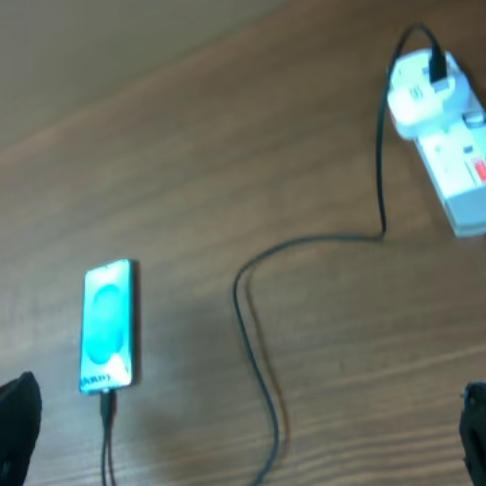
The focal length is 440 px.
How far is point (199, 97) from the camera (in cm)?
60.3
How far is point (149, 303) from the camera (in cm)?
48.9
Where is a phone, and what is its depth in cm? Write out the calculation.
Pixel: (111, 297)
Opposite edges: (109, 263), (109, 389)
Apparent span = 389 - 263 = 126 px
Real span: about 14.6 cm
Depth = focal length * real span / apparent span = 440 * 14.6 / 126 = 51.0 cm
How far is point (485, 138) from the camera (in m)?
0.395
